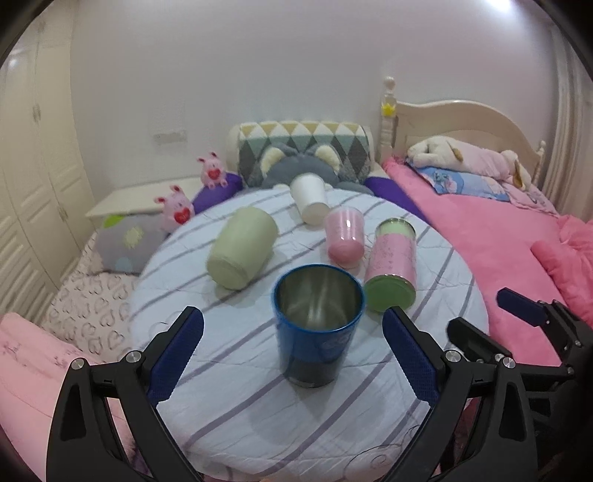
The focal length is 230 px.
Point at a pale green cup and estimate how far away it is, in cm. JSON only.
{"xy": [242, 252], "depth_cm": 27.5}
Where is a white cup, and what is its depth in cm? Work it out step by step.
Location: (308, 197)
Opposite edges: (295, 204), (326, 196)
Size in the image = √((326 − 295)² + (204 − 196)²) = 32 px
Real size ≈ 5.8 cm
Depth = focal length × real size ÷ size in the image = 230 × 5.8 ÷ 32 = 41.7 cm
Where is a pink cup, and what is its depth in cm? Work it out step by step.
Location: (344, 237)
Opposite edges: (326, 238), (364, 237)
Size in the image = √((364 − 326)² + (238 − 237)²) = 38 px
Real size ≈ 5.4 cm
Depth = focal length × real size ÷ size in the image = 230 × 5.4 ÷ 38 = 32.7 cm
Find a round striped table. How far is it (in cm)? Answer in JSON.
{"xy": [259, 419], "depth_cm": 16.0}
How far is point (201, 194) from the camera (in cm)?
86.2
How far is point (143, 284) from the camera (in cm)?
29.1
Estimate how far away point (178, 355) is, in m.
0.080
